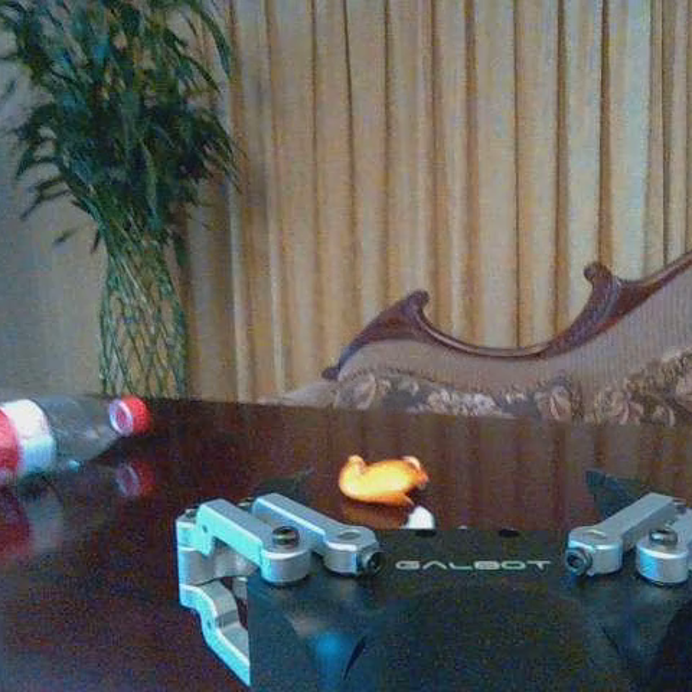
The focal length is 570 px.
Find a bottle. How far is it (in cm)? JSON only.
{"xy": [46, 433], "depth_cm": 44.2}
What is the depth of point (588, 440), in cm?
50.2
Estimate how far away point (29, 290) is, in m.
2.48
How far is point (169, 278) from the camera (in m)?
2.07
